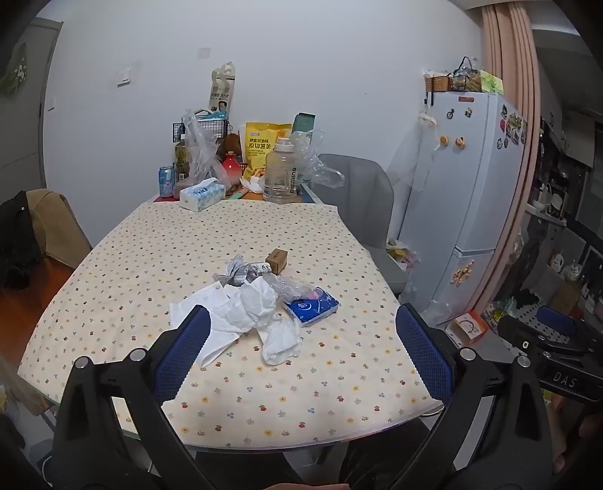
camera proximity the dotted tablecloth at [189, 241] vs the surface at [440, 324]: the dotted tablecloth at [189, 241]
line length the small brown box at [277, 260] to the dotted tablecloth at [189, 241]: 237 millimetres
depth to the small brown box at [277, 260]: 421 millimetres
farther one between the blue tissue pack at [312, 305] and the surface at [187, 156]: the surface at [187, 156]
the surface at [455, 201] rearward offset from the surface at [286, 432]: 842 millimetres
relative depth the surface at [350, 219] wrt the surface at [407, 426]: 1052 millimetres
